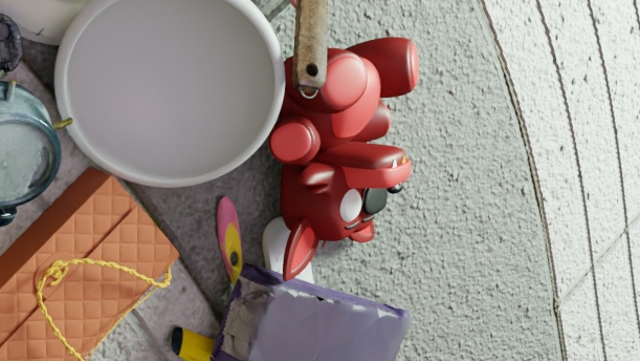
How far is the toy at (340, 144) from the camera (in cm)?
84.7
